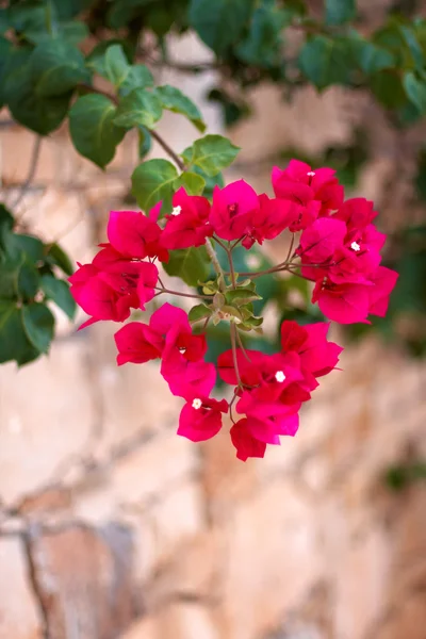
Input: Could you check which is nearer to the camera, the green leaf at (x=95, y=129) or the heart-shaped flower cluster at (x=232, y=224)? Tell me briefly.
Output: Closer: the heart-shaped flower cluster
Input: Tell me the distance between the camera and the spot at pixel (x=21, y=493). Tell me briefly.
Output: Close to 904 millimetres.
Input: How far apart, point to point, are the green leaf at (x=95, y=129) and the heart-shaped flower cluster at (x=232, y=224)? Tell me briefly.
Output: Best guess: 147 millimetres.
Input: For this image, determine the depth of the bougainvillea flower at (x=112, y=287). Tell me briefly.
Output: Estimated at 540 millimetres.
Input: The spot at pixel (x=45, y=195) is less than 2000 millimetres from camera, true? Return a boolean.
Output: true
